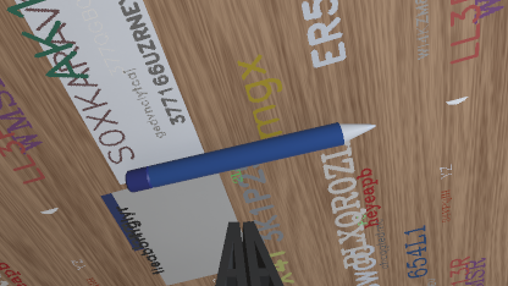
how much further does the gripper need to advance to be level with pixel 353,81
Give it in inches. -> Counting only the direction the gripper points, pixel 353,81 is ahead of the jaw tips by 3.0 inches.
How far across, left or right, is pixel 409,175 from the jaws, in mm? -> The left-right offset of pixel 409,175 with respect to the end effector is 93 millimeters to the right.
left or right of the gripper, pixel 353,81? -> Relative to the end effector, pixel 353,81 falls on the right.
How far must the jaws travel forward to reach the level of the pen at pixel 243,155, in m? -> The forward offset of the pen at pixel 243,155 from the gripper's fingertips along the approach axis is 0.066 meters.
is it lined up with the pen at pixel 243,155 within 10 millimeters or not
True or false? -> false
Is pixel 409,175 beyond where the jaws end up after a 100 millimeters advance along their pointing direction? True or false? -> false
